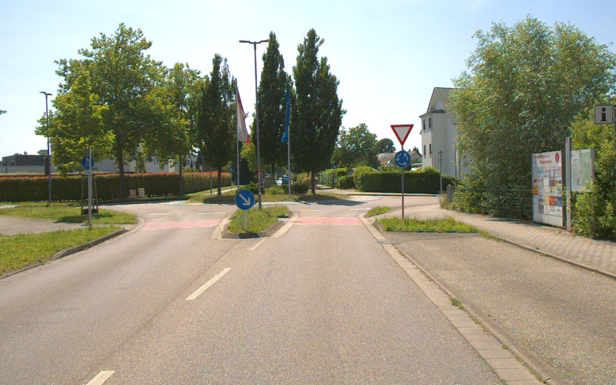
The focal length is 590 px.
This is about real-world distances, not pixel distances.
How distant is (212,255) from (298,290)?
4.43 meters

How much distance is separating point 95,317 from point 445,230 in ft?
41.3

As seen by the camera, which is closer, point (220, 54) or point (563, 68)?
point (563, 68)

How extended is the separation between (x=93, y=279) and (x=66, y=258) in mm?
4363

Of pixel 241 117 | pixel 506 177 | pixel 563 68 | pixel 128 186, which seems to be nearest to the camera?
pixel 563 68

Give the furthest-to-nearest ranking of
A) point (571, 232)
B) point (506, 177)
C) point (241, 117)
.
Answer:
point (241, 117) → point (506, 177) → point (571, 232)

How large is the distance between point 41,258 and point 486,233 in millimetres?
11280

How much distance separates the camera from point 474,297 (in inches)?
315

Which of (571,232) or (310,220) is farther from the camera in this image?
(310,220)

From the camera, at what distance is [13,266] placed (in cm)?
1212

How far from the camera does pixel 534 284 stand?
8.75m

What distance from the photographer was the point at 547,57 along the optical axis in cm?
2027

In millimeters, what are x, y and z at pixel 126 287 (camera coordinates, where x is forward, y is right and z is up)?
(9287, -2815, -1407)

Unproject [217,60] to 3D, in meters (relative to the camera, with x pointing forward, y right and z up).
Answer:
(43.51, -6.66, 9.21)

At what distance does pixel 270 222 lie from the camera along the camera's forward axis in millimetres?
19999

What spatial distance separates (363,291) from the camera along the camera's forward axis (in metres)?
8.52

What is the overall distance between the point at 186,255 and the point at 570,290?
8.00 meters

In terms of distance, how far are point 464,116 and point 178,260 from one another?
14231 millimetres

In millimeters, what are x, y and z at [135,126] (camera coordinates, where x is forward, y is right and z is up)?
(48782, -14111, 5154)

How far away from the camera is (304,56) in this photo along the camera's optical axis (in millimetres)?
43420

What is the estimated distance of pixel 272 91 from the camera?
48.9m

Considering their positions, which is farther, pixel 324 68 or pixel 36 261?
pixel 324 68

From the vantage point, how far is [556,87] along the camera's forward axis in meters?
19.8
